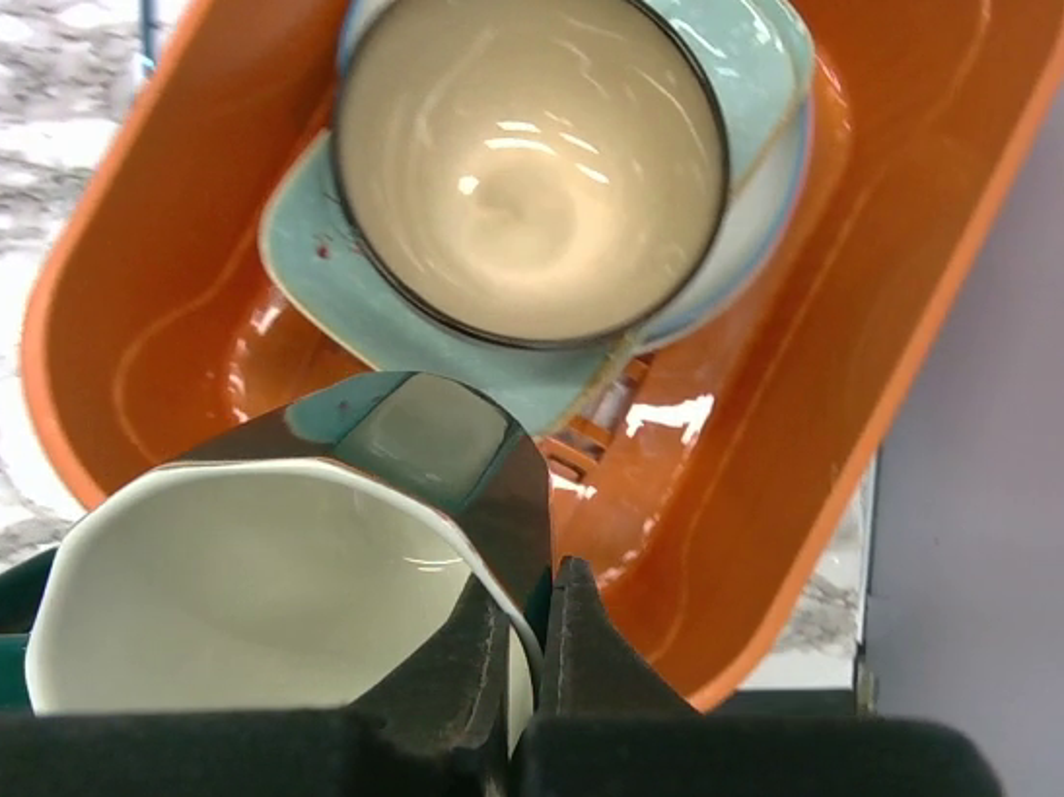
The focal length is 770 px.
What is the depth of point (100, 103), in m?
0.39
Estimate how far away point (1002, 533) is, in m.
0.40
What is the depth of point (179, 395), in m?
0.33
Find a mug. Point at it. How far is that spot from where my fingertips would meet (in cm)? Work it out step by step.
Where the fingertips would meet: pixel (540, 572), depth ≈ 14.9 cm
Mug: pixel (275, 568), depth ≈ 15.4 cm
Ahead = object depth − fingertip depth = 15.4 − 14.9 = 0.5 cm
Right of the fingertips ≈ -5.4 cm
Down from the fingertips ≈ 0.0 cm
Distance = √(ahead² + right² + down²) = √(0.5² + (-5.4)² + 0.0²) = 5.4 cm
